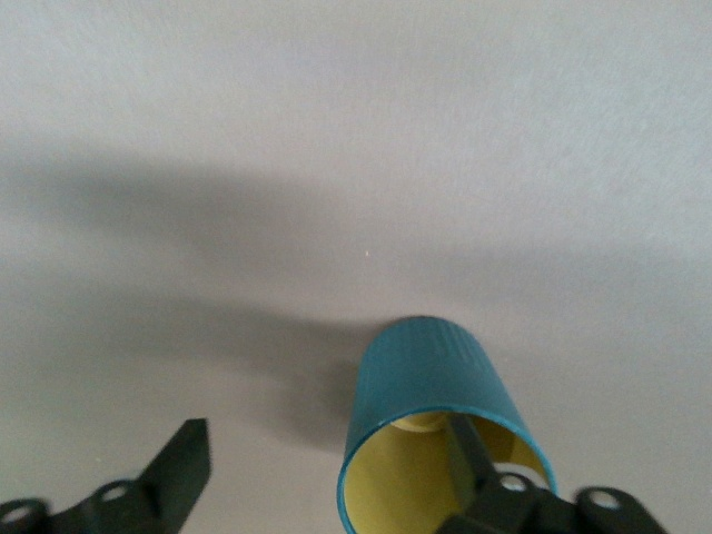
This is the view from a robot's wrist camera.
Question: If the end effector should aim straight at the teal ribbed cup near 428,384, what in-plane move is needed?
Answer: Adjust 0.038 metres right and 0.014 metres up.

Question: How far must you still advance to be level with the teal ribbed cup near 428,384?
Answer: Around 0.006 metres to go.

